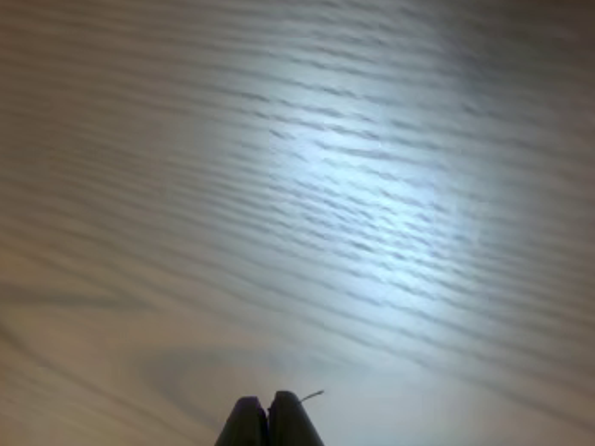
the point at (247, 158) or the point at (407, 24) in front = the point at (407, 24)
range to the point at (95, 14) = 15 cm
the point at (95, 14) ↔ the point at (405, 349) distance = 14 cm
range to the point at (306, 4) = 13 cm
